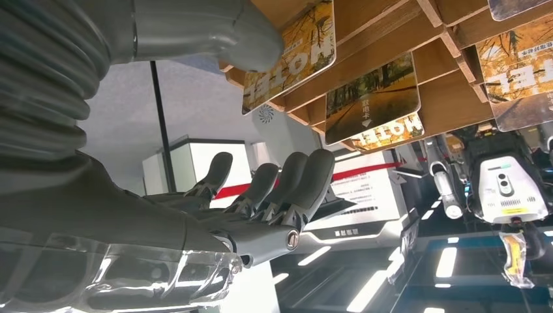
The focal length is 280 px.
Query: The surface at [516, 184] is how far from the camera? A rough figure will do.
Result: About 1.54 m.
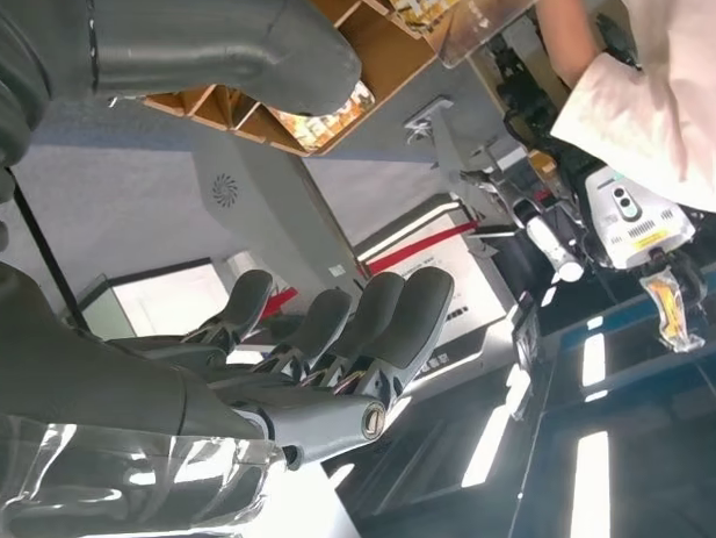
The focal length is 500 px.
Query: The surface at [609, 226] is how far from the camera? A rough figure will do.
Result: About 1.87 m.
